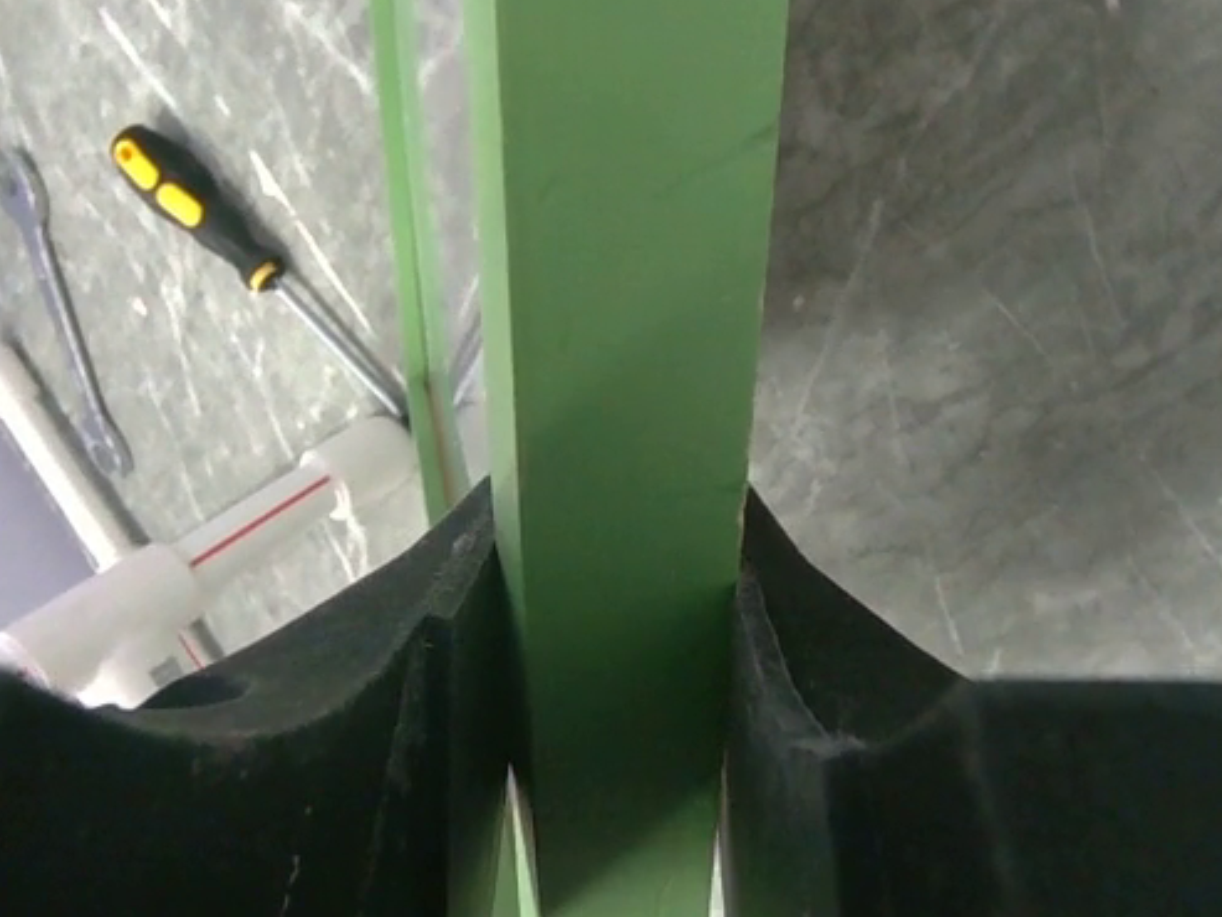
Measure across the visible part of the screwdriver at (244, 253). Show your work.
Physical span: about 18.3 cm
Edge pixels: (123, 132), (402, 411)
Span in pixels = sqrt((402 - 123)^2 + (411 - 132)^2) = 395 px
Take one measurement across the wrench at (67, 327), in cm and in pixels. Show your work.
Physical span: about 22.2 cm
Edge pixels: (4, 149), (120, 474)
Span in pixels = sqrt((120 - 4)^2 + (474 - 149)^2) = 345 px
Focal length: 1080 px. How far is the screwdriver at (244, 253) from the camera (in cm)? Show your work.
Depth = focal length * physical span / span in pixels = 1080 * 18.3 / 395 = 50.0 cm
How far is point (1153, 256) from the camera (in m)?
0.274
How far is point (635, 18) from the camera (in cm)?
7.8
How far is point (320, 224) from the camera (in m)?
0.477
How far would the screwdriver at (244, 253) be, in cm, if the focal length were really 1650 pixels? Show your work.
Depth = focal length * physical span / span in pixels = 1650 * 18.3 / 395 = 76.4 cm
